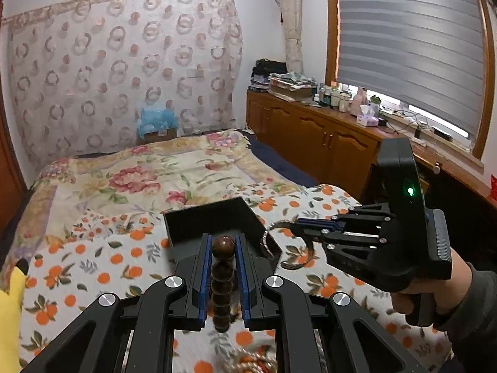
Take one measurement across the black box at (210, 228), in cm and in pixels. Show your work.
Actual size ≈ 14.5 cm
Edges: (167, 232), (262, 225)
Size in the image = √((262 - 167)² + (232 - 225)²) = 95 px
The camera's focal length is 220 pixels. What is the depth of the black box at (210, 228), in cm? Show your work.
Depth = focal length × actual size / size in the image = 220 × 14.5 / 95 = 33.6 cm
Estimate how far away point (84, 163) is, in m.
1.155
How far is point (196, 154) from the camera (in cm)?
129.6
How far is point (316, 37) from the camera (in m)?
1.600
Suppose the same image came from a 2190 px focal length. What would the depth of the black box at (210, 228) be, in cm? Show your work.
Depth = focal length × actual size / size in the image = 2190 × 14.5 / 95 = 334.3 cm
